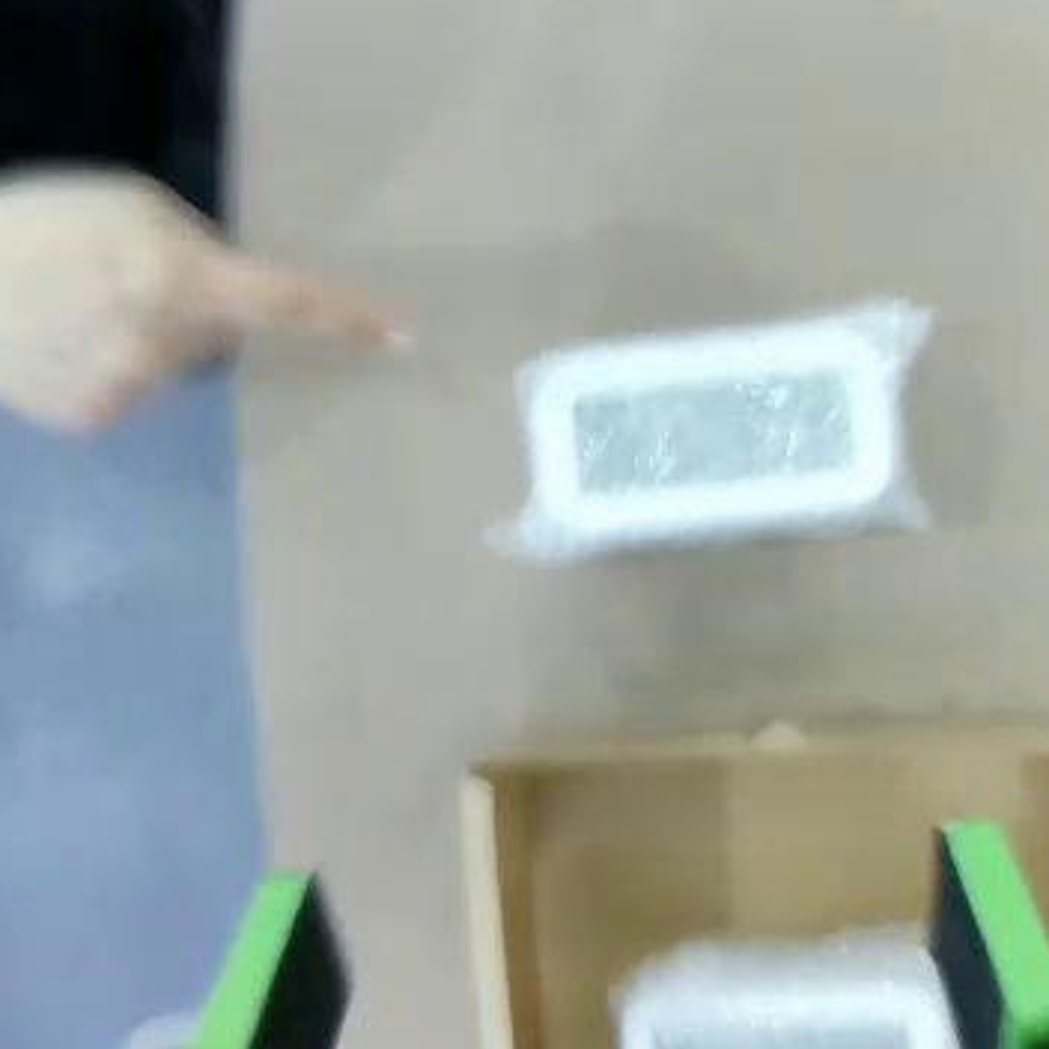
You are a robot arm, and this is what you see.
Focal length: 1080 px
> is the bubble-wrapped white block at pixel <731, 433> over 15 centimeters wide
No
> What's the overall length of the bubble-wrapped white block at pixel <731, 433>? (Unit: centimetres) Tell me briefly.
Roughly 14.6 centimeters at its longest.
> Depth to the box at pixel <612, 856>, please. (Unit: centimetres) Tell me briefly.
Estimated at 48.0 centimeters.
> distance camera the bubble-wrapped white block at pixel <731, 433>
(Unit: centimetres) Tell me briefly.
I'd say 41.3 centimeters.
